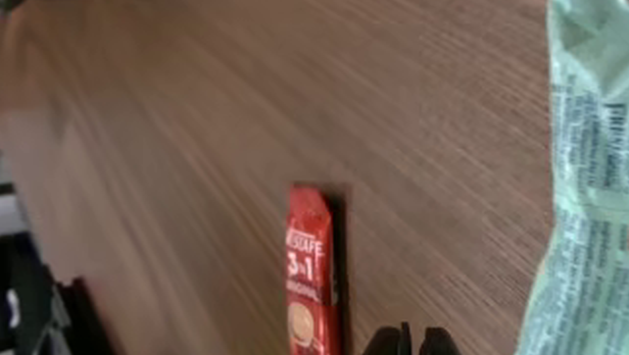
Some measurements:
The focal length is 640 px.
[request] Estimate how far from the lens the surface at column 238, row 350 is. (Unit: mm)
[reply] Estimated at 321 mm.
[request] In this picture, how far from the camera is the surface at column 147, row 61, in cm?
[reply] The surface at column 147, row 61 sits about 37.1 cm away.
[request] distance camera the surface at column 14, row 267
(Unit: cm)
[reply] That's 234.1 cm.
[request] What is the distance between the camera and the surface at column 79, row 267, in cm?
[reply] It's 54.7 cm away.
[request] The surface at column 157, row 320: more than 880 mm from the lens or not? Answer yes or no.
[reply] no
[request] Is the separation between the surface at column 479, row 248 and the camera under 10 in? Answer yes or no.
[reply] yes
